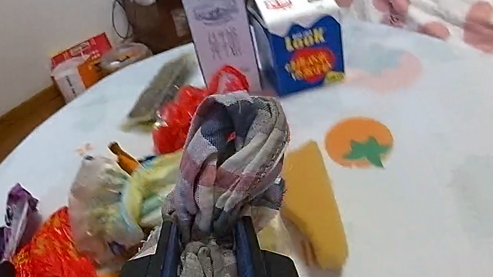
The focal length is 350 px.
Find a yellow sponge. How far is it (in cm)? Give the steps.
Position in the image: (309, 204)
Opposite edges: (285, 217), (336, 201)
Span in pixels = √((336 − 285)² + (217 − 201)²) = 53 px
Actual span ≈ 3.0 cm
Distance from the camera = focal length × actual span ÷ span in pixels = 350 × 3.0 ÷ 53 = 19.8 cm
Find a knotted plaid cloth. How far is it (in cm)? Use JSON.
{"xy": [230, 177], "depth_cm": 10.9}
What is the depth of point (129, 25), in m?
2.097
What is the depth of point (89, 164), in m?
0.218
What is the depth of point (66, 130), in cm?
37.5
